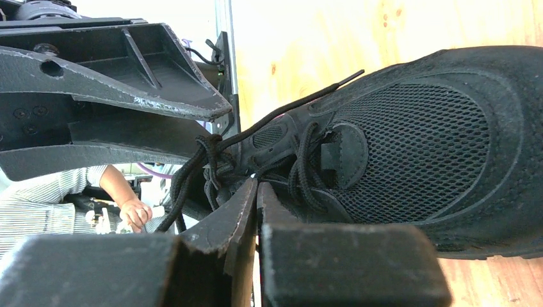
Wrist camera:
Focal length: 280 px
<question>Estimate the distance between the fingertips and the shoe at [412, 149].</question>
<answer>Roughly 79 millimetres.</answer>
